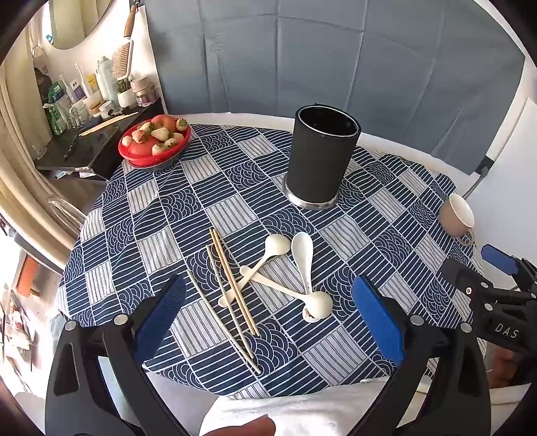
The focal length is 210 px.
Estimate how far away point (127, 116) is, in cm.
48.4
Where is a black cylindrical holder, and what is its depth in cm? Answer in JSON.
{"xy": [322, 158], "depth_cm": 29.3}
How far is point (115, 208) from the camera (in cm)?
36.6
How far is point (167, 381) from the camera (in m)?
0.207
